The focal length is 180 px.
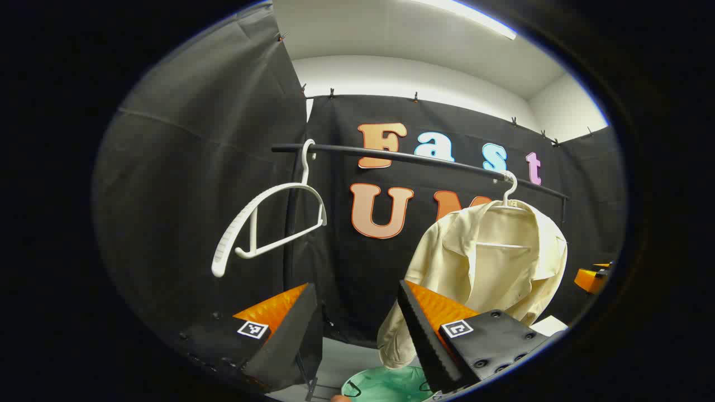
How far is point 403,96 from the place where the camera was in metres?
1.016

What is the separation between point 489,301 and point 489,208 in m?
0.267

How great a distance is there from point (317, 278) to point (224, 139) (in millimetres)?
975

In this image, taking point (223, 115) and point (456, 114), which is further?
point (456, 114)

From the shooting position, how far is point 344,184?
3.376 feet

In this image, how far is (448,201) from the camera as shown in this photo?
34.45 inches

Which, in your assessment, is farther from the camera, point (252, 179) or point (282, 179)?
point (282, 179)

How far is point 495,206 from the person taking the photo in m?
0.322

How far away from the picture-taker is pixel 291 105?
0.772 meters

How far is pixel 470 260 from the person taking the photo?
317mm

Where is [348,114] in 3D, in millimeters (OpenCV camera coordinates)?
(-60, -669, 1037)

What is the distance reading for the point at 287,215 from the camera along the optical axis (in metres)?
0.306

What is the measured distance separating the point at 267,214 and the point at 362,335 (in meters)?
1.140

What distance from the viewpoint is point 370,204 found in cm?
97.2

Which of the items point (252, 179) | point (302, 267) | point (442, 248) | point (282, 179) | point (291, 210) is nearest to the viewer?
point (291, 210)

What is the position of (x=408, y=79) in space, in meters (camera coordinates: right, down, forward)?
(0.395, -1.110, 1.018)

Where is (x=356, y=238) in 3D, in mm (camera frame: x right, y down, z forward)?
(-11, 222, 1011)

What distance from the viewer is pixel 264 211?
650 mm

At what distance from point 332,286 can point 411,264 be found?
84.5 centimetres

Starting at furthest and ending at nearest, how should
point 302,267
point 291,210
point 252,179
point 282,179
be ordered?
point 302,267 → point 282,179 → point 252,179 → point 291,210

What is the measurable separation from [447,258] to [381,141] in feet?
2.765

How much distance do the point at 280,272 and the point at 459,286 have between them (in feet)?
2.546

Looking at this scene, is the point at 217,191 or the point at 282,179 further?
the point at 282,179
